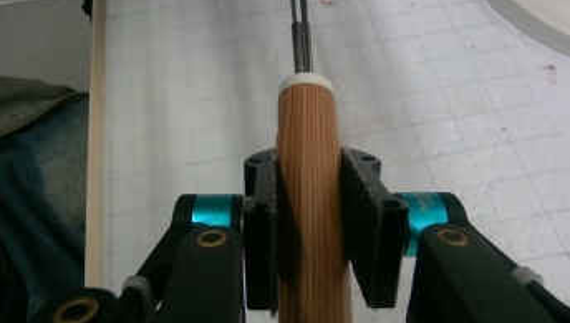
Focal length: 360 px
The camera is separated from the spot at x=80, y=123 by 12 inches.
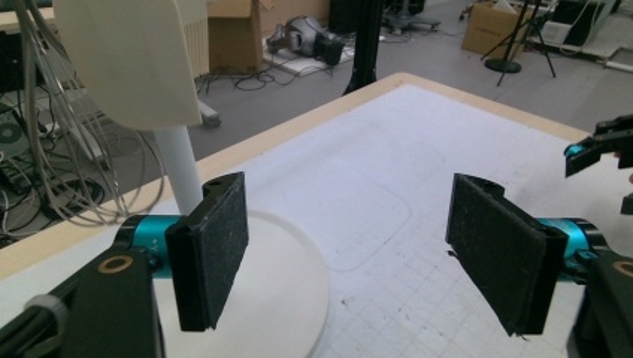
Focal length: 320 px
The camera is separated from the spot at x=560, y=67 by 102 inches.
